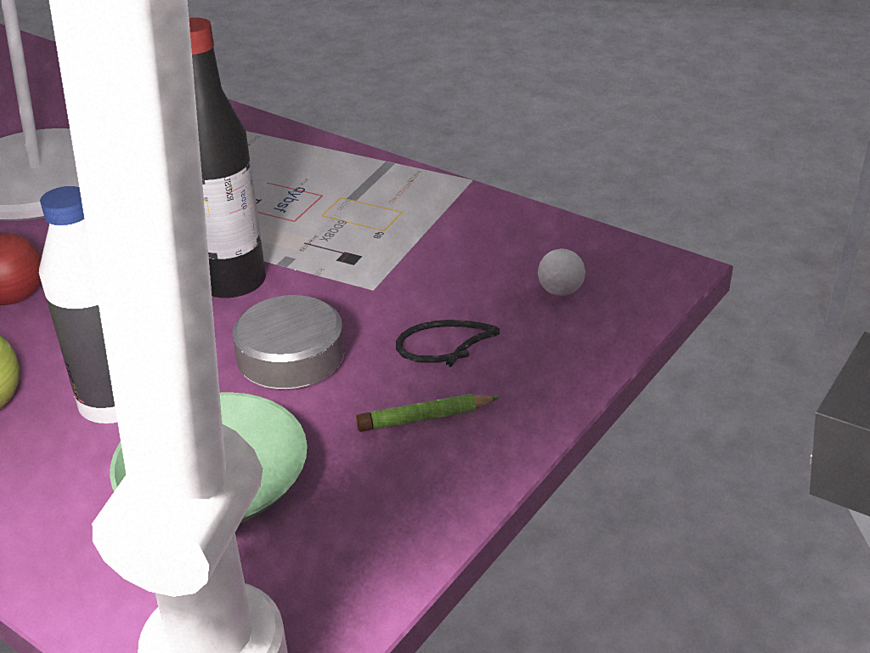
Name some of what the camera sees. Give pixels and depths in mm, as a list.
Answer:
- bottle [224, 178]: 871 mm

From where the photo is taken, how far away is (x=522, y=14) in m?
3.496

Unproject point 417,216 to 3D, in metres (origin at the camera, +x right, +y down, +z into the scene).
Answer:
(-0.017, -0.105, 1.038)

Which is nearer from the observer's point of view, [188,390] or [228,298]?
[188,390]

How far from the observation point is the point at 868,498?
0.408 meters

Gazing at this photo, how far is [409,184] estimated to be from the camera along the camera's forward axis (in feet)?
3.565

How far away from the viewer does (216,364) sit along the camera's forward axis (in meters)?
0.500

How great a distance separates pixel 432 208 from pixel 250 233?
20.6 cm

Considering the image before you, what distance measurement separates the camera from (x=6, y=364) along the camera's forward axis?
798 mm

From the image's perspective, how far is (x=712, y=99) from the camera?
9.749 ft

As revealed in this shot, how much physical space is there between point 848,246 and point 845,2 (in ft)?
5.689

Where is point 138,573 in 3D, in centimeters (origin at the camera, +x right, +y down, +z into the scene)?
(-14.7, 12.2, 54.1)

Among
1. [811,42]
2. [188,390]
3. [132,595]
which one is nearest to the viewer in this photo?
[188,390]

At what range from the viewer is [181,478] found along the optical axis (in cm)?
51.1

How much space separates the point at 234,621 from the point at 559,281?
0.428 meters

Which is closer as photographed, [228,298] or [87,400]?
[87,400]

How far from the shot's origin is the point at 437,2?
360.2 centimetres

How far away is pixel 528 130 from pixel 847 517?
1.434 m
